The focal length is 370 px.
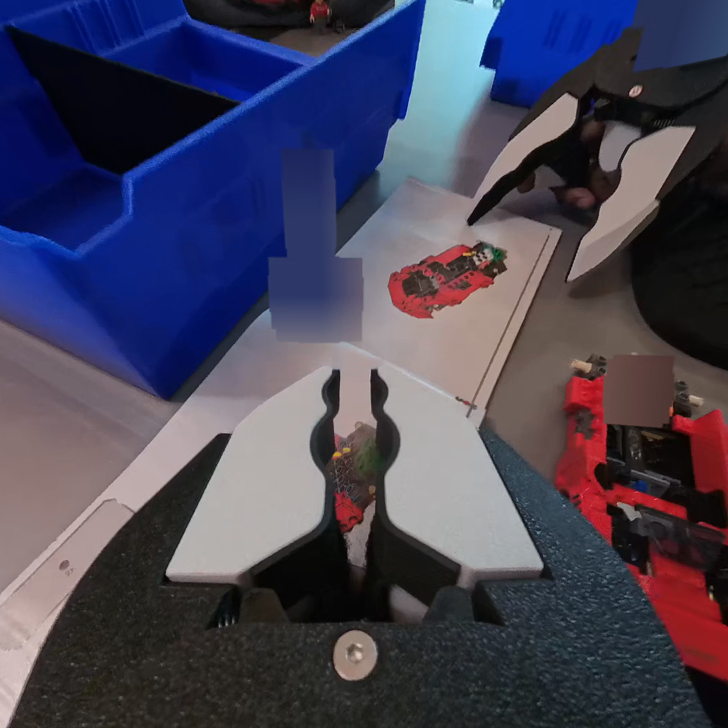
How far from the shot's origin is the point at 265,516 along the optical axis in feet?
0.23

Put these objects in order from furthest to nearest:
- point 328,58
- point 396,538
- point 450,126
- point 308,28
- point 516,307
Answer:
point 308,28 > point 450,126 > point 516,307 > point 328,58 > point 396,538

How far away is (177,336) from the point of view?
16.6 cm

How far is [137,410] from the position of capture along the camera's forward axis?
177 millimetres

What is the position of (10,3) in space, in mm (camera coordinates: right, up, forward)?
(-202, 204, 229)

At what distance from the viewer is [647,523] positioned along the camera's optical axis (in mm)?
134

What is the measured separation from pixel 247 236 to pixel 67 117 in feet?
0.63

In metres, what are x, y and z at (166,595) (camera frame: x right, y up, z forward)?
(-0.032, -0.038, 0.057)

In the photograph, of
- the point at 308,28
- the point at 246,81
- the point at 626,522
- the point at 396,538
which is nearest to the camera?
the point at 396,538

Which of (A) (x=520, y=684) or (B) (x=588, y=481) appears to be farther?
(B) (x=588, y=481)

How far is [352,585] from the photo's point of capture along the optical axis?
13.6 cm

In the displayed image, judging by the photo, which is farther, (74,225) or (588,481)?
(74,225)

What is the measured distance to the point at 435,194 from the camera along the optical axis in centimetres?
30.8

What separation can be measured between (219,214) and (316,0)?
48.9 centimetres

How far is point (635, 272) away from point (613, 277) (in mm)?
15

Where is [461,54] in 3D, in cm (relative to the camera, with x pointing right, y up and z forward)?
(12.0, 37.9, 50.2)

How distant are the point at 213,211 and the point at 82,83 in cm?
17.1

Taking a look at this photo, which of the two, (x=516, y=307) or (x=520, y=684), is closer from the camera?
(x=520, y=684)

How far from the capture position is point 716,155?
253 mm

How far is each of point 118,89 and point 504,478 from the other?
0.29 metres

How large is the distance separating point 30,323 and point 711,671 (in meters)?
0.29

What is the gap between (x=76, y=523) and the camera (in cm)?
14.3

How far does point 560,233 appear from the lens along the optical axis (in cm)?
28.8
